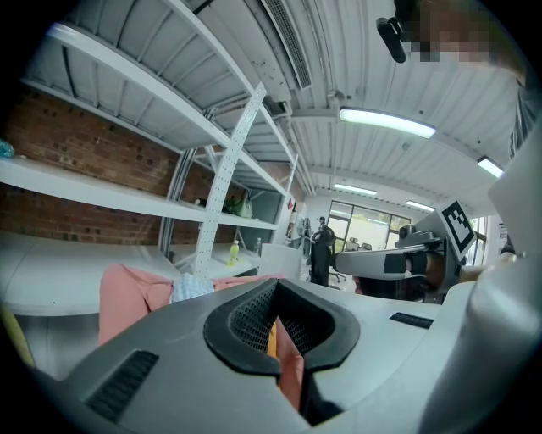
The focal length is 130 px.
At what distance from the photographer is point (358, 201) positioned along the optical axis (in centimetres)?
454.6

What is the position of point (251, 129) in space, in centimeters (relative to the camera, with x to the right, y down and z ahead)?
(-20.8, -83.7, 107.5)

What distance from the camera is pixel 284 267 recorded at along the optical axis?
3.995 feet

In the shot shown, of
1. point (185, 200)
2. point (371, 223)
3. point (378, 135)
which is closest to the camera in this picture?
point (185, 200)

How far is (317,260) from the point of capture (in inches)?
45.86

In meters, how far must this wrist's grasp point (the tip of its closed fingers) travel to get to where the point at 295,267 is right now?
1.25

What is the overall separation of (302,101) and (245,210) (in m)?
1.83

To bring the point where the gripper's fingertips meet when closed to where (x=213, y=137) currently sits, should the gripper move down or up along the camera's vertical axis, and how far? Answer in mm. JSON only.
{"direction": "up", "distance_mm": 446}

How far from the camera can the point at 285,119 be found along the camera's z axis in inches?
63.31

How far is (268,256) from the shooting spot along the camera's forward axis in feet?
3.93

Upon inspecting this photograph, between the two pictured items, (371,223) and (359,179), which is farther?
(371,223)

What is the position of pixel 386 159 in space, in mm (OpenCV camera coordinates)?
(2357, -1196, 2032)

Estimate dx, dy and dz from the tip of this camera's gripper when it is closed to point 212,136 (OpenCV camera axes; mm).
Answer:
(-305, -450, 423)

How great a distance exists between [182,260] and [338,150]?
3.14 meters

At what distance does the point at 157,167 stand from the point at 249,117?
81.0 cm

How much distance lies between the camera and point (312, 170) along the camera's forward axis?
3.42 m

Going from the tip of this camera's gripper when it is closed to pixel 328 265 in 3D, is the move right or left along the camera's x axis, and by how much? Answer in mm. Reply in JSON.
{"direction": "right", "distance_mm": 450}

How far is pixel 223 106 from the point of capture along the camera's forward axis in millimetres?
871

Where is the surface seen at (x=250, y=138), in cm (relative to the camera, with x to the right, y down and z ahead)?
(-25.3, -84.4, 124.2)

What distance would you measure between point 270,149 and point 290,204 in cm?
82.3

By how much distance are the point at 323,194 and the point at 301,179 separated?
68.14 inches

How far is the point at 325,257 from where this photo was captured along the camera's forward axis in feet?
3.31

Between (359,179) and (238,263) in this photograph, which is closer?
(238,263)

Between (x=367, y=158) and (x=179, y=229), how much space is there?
349.4 cm

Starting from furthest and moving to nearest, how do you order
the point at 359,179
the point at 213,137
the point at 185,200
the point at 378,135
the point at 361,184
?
the point at 361,184, the point at 359,179, the point at 378,135, the point at 185,200, the point at 213,137

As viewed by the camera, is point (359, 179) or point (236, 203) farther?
point (359, 179)

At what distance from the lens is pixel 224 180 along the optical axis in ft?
2.26
